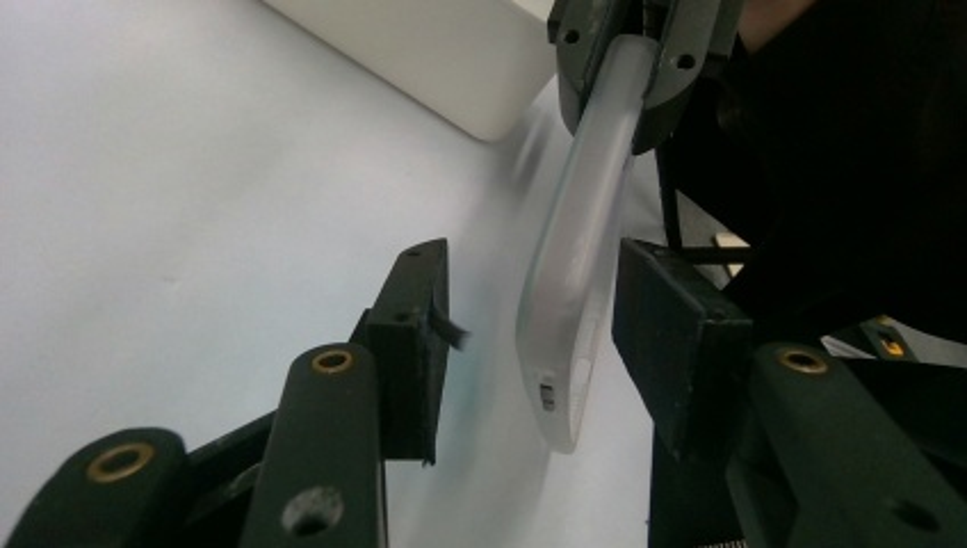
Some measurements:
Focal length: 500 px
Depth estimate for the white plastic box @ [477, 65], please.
290 mm
